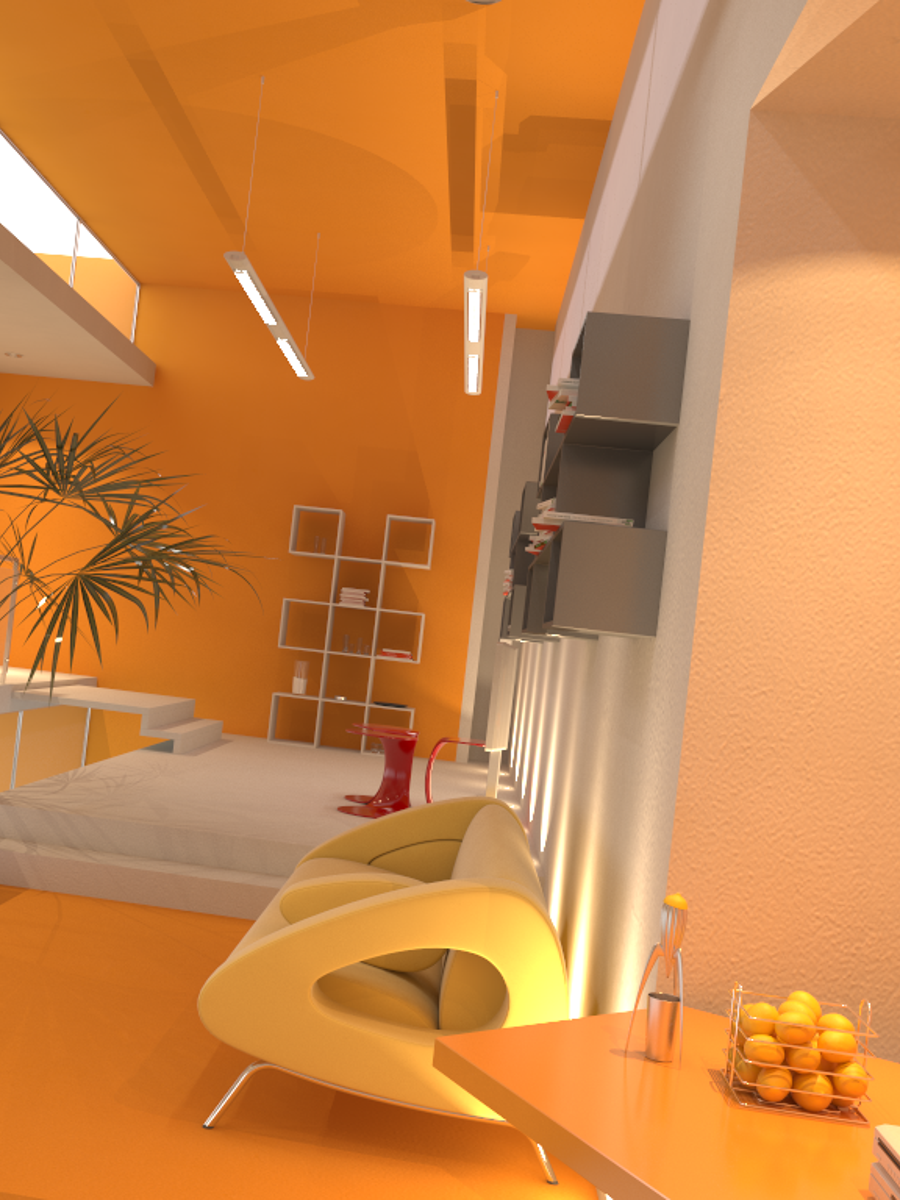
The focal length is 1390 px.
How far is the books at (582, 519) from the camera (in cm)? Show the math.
Endpoints: (532, 520), (633, 520)
Real span ≈ 26.8 cm
Span in pixels = 633 - 532 = 101 px
Distance from the camera = focal length · real span / span in pixels = 1390 · 26.8 / 101 = 368.8 cm
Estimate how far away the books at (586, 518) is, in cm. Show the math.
Endpoints: (541, 516), (633, 525)
Real span ≈ 24.6 cm
Span in pixels = √((633 - 541)² + (525 - 516)²) = 92 px
Distance from the camera = focal length · real span / span in pixels = 1390 · 24.6 / 92 = 371.7 cm
